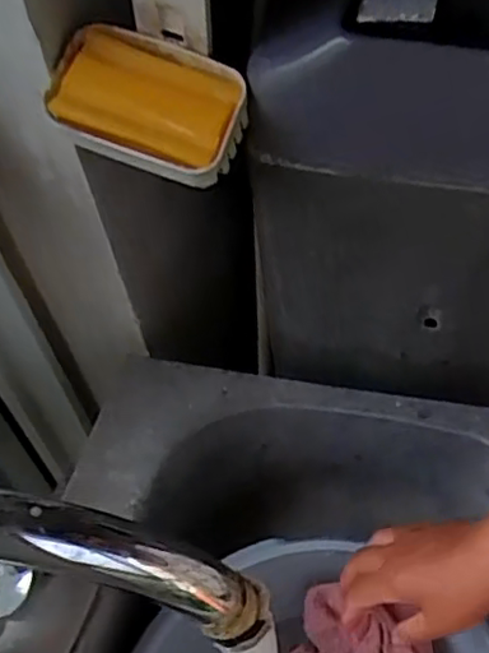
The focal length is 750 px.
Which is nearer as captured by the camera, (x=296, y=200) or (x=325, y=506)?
(x=296, y=200)

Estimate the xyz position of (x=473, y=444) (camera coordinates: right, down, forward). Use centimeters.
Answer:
(18.8, 9.7, 59.4)

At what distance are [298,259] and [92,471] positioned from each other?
240mm

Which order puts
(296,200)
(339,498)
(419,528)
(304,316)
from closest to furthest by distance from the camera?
(419,528) < (296,200) < (304,316) < (339,498)

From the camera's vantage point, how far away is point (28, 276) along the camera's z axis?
708mm

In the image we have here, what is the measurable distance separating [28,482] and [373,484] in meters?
0.488

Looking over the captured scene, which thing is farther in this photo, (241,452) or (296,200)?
(241,452)

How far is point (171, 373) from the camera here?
66.5cm

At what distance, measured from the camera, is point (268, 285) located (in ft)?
2.081

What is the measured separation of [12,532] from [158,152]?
0.314 m

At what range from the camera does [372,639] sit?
0.560 m

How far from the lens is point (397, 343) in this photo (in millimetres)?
648

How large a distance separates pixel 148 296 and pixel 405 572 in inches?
13.54

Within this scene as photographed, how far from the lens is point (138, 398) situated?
2.136ft

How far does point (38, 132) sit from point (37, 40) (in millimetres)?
76

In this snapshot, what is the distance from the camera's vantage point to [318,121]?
19.98 inches

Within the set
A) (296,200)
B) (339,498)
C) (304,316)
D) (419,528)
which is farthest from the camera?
(339,498)

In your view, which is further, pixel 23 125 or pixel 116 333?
pixel 116 333

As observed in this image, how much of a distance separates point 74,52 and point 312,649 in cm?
47.5

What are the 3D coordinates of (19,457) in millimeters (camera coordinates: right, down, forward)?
(-274, 163, 952)

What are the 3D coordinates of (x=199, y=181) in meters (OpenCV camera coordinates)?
(-0.028, -0.094, 0.513)

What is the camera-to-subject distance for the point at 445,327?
2.030ft

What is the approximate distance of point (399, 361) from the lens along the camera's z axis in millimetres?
662
